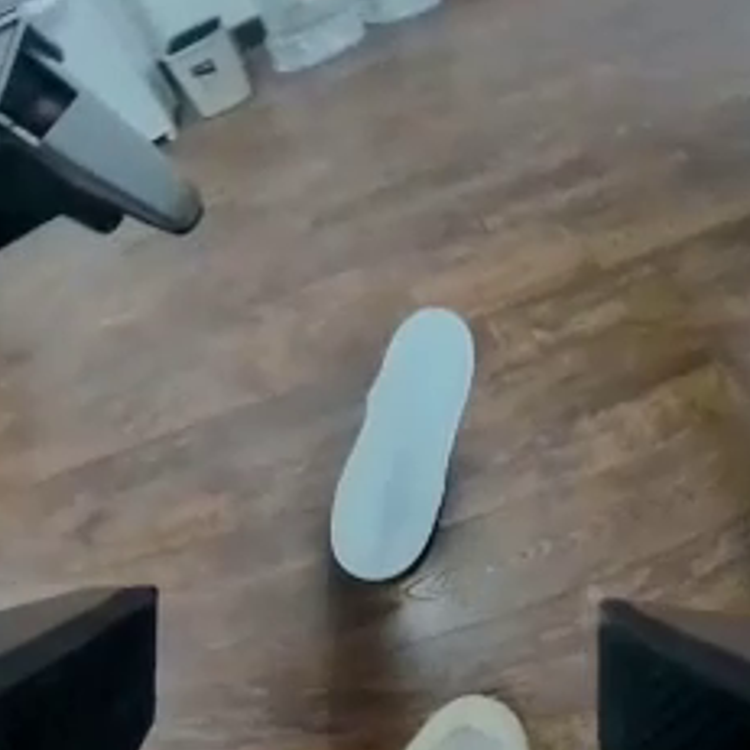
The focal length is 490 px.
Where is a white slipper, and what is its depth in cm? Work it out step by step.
Position in the image: (391, 488)
Edge pixels: (363, 431), (449, 459)
Size in pixels = sqrt((449 - 363)^2 + (459 - 431)^2) = 90 px
Real size ≈ 10.5 cm
Distance from the camera = focal length * real size / size in pixels = 490 * 10.5 / 90 = 57.2 cm
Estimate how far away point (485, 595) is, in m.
0.46
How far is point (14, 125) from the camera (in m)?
0.16
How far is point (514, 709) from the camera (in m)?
0.39
